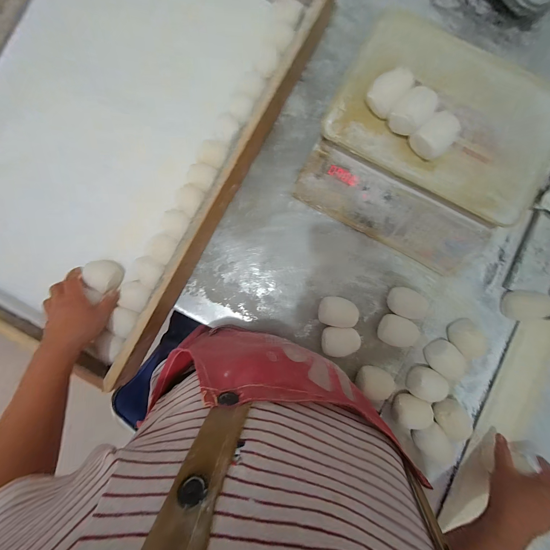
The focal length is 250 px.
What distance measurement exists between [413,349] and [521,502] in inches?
9.65

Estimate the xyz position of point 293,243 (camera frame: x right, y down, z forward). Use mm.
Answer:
(36, -59, 477)

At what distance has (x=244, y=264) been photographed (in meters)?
0.484

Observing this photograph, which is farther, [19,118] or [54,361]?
[19,118]

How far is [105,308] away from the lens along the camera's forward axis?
429 millimetres

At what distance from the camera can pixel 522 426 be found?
1.520 feet

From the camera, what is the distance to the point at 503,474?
39.5 cm

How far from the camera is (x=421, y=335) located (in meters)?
0.469

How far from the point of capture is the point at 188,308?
18.80 inches

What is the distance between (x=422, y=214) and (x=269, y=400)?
0.377m

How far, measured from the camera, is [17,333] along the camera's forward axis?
42.0cm

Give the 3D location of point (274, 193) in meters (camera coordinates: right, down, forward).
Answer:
(-0.001, -0.156, 0.488)

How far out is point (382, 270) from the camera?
0.480m

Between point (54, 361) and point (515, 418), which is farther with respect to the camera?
point (515, 418)

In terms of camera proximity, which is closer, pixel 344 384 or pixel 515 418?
pixel 344 384

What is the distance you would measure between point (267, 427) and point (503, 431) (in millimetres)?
500

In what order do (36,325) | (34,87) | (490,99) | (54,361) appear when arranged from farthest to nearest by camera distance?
(34,87), (36,325), (490,99), (54,361)

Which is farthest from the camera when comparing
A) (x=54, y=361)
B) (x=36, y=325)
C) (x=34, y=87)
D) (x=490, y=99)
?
(x=34, y=87)

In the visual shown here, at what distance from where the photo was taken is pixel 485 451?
1.497ft

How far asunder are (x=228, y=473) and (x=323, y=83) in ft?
2.003

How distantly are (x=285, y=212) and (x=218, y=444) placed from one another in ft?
1.270

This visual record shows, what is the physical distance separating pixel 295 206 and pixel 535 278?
0.466m

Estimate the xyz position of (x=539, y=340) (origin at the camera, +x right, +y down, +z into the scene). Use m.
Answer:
(0.475, 0.117, 0.456)
